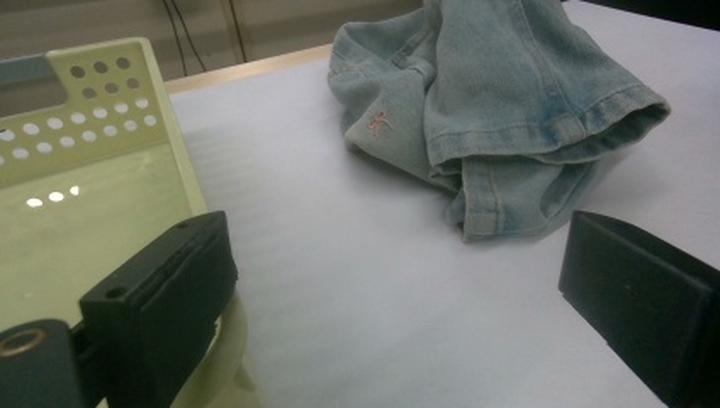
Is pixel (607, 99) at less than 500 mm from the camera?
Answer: Yes
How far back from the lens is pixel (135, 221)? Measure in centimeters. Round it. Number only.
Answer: 24
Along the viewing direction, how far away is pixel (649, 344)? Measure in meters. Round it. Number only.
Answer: 0.07
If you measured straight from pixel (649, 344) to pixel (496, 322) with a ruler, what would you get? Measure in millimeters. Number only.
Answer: 120
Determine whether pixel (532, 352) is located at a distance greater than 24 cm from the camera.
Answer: No
